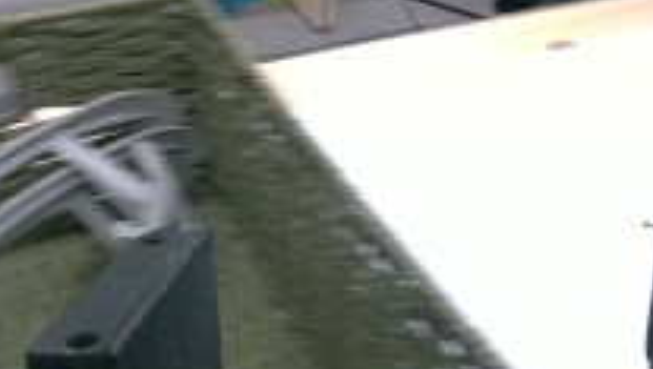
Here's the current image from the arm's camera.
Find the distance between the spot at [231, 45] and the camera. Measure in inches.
Estimated at 12.2 inches.
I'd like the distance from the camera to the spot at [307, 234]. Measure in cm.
Looks like 27.9 centimetres.
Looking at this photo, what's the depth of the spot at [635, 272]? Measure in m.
Somewhere near 0.375 metres.
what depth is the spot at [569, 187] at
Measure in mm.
432 millimetres or so.
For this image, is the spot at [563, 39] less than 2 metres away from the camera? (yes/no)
yes
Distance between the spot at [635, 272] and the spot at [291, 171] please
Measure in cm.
About 22.1 centimetres, straight-line.
